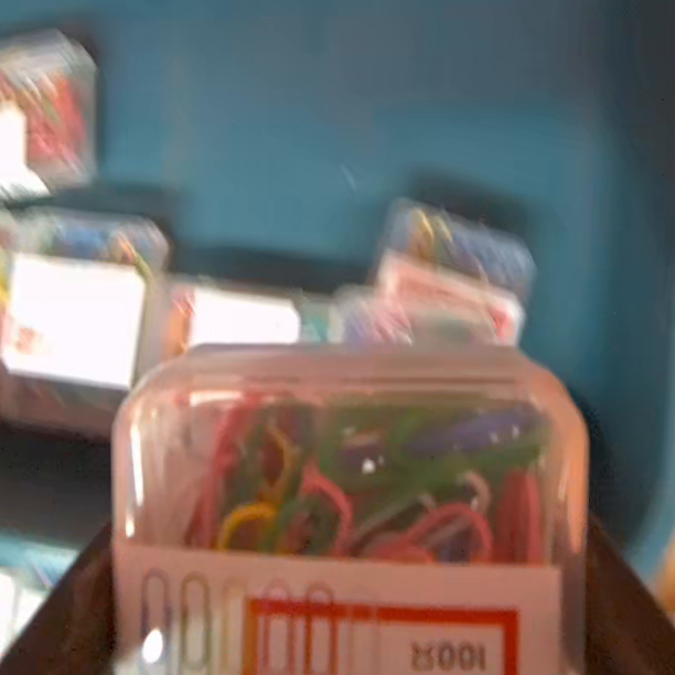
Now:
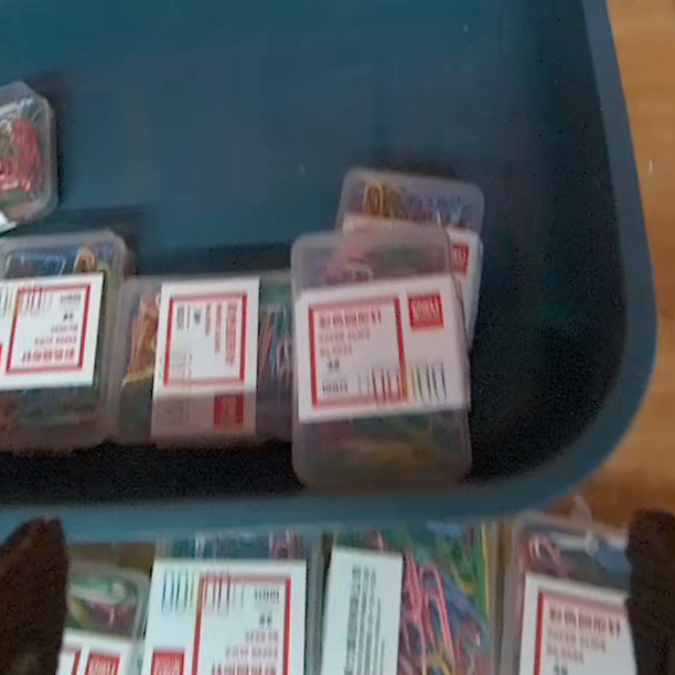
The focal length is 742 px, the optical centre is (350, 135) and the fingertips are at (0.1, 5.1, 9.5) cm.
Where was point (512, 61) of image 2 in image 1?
[589, 108]
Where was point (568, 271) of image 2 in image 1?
[604, 349]
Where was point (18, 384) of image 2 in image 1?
[57, 373]
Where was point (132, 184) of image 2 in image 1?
[171, 158]
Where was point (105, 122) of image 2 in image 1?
[144, 83]
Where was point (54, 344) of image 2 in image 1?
[92, 340]
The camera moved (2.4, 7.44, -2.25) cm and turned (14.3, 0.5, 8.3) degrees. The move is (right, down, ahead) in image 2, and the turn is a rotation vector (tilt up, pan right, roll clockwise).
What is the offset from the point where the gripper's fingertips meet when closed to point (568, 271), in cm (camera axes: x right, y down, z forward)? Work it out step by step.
Same point in image 1: (604, 349)
Lens distortion: small
With the camera's turn undone = (604, 349) rotated by (-14.3, -0.5, -8.3) degrees = (669, 523)
Shift in y = 523 - 271 = 252 px
Pixels from centre = 523 - 135 = 388 px
Depth = (focal length * move down - pixels from centre * move ahead) / shift = (742 * 7.44 - 388 * (-2.25)) / 252 = (5520.48 - (-873)) / 252 = 6393.48 / 252 = 25.4 cm
Right of the camera: about 7.5 cm
Down from the camera: about 4.4 cm
From the fingertips = (right, down, depth) - fingertips = (7.5, 4.4, 25.4) - (0.1, 5.1, 9.5) = (7.4, -0.7, 15.9) cm
Between the fingers? no
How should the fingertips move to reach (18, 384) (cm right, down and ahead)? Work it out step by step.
Same point in image 1: (57, 373)
Lens distortion: small
With the camera's turn undone = (57, 373) rotated by (-14.3, -0.5, -8.3) degrees = (67, 650)
Shift in y = 650 - 384 = 266 px
Pixels from centre = 650 - 135 = 515 px
Depth = (focal length * move down - pixels from centre * move ahead) / shift = (742 * 7.44 - 515 * (-2.25)) / 266 = (5520.48 - (-1158.75)) / 266 = 6679.23 / 266 = 25.1 cm
Right of the camera: about -11.3 cm
Down from the camera: about 7.9 cm
From the fingertips = (right, down, depth) - fingertips = (-11.3, 7.9, 25.1) - (0.1, 5.1, 9.5) = (-11.4, 2.8, 15.6) cm
Between the fingers? no
